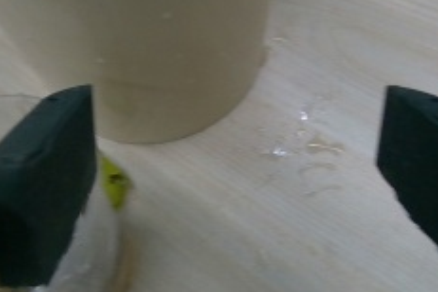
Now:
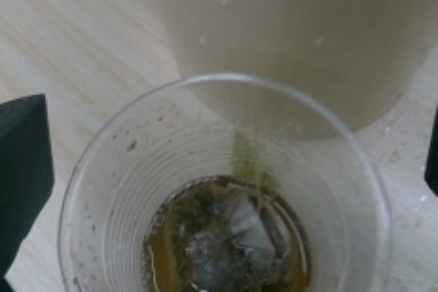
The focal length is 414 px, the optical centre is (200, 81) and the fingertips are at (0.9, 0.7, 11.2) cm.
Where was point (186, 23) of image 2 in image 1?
[26, 53]
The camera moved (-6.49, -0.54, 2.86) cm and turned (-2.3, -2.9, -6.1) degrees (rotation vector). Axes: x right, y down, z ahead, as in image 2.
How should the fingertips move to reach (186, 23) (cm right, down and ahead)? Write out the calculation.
In image 1: (26, 53)
Lens distortion: small
Corrected for the turn = (26, 53) rotated by (2.3, 2.9, 6.1) degrees = (54, 20)
Disparity in x = 54 − 186 = -132 px
Pixels from centre = 54 − 200 = -146 px
Depth = (focal length × move right − pixels from centre × move ahead) / disparity = (414 × (-6.49) − (-146) × 2.86) / (-132) = (-2686.86 − (-417.56)) / (-132) = -2269.3 / (-132) = 17.2 cm
Right of the camera = (x − centre x) × depth / focal length = (186 − 200) × 17.2 / 414 = -0.6 cm
Down from the camera = (y − centre y) × depth / focal length = (23 − 81) × 17.2 / 414 = -2.4 cm
From the fingertips = (right, down, depth) − fingertips = (-0.6, -2.4, 17.2) − (0.9, 0.7, 11.2) = (-1.5, -3.1, 6.0) cm
Between the fingers? no
